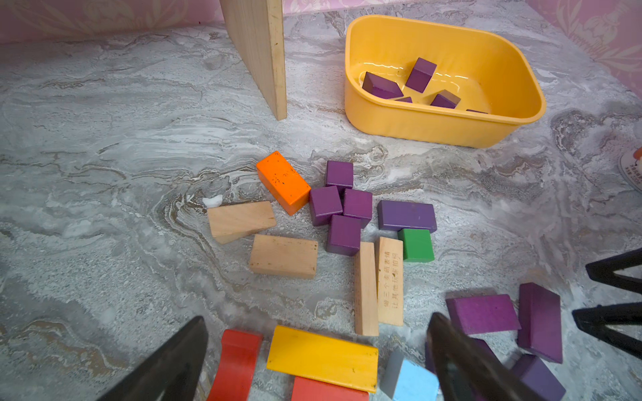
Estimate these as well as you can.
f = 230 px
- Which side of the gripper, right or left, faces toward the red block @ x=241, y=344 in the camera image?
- Left.
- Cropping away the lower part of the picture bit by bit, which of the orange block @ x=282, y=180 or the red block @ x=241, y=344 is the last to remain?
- The orange block.
